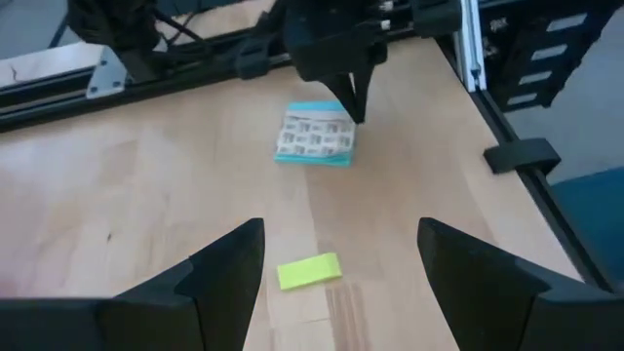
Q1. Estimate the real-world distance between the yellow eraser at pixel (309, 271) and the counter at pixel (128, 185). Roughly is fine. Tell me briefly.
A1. I'd say 22 cm.

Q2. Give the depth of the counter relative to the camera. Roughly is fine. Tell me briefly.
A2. It's roughly 34 cm from the lens.

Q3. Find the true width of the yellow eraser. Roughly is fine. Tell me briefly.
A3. My estimate is 2 cm.

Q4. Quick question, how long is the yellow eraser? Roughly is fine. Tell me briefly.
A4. Estimated 5 cm.

